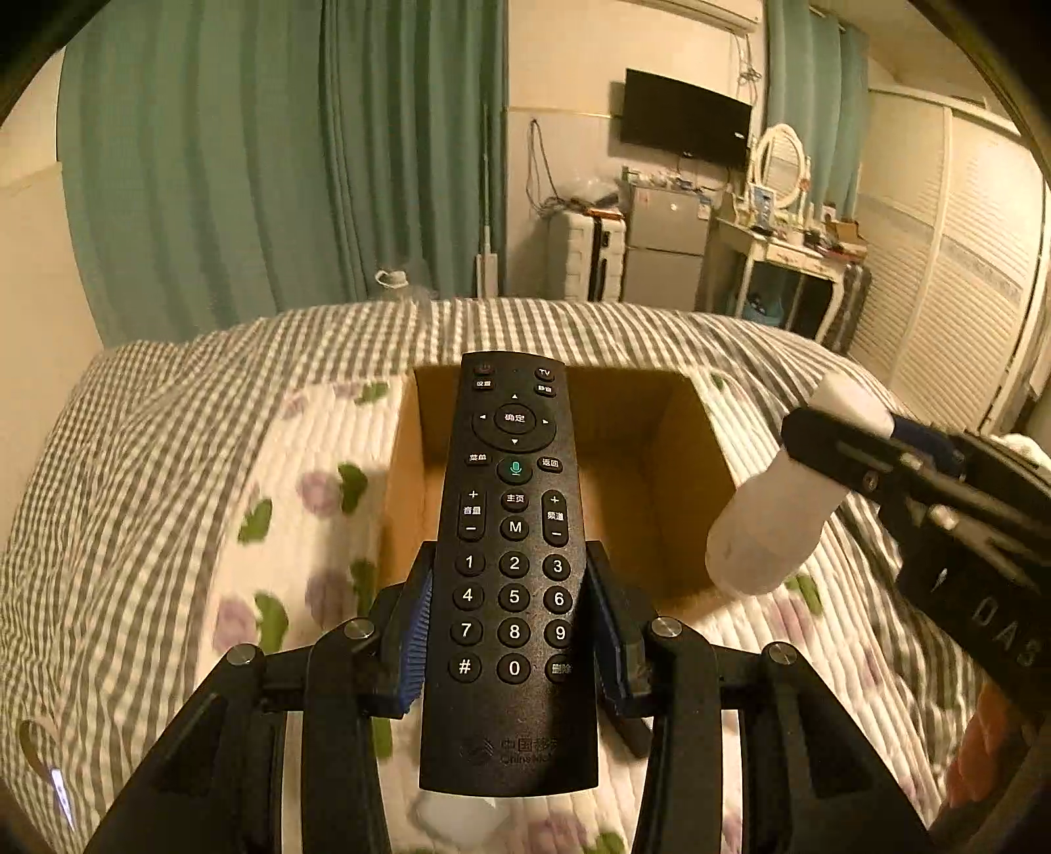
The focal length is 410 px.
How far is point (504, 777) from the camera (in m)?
0.069
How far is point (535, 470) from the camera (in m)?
0.121
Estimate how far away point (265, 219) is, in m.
1.117
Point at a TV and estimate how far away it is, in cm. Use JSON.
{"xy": [706, 129], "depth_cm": 140.3}
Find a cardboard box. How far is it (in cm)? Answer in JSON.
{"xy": [655, 475], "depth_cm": 35.1}
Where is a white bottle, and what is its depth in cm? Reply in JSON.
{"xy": [768, 529], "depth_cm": 11.9}
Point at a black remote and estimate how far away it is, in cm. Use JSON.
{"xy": [509, 689], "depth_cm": 8.2}
